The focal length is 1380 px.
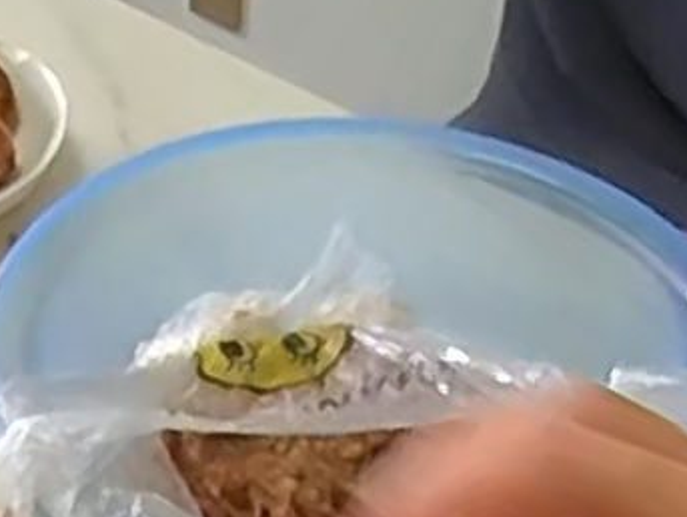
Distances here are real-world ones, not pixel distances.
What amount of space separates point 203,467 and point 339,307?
10.0cm

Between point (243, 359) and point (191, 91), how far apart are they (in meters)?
0.275

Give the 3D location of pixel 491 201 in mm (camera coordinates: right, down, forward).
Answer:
(64, -24, 601)

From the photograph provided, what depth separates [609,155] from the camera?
131.4 centimetres

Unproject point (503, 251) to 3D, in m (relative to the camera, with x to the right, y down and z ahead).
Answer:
(0.069, -0.003, 0.605)

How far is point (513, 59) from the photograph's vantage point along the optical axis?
1295mm

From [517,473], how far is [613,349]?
0.352 metres

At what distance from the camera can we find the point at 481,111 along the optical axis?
51.89 inches

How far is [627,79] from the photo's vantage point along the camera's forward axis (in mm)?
1276

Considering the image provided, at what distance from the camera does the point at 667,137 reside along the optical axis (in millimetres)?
1285

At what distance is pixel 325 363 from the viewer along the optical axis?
464 millimetres

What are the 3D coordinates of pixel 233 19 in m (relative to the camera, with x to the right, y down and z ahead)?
(-0.139, -0.300, 1.754)

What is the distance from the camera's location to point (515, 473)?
265 mm

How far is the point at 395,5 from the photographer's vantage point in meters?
1.740

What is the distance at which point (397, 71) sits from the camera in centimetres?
177.9
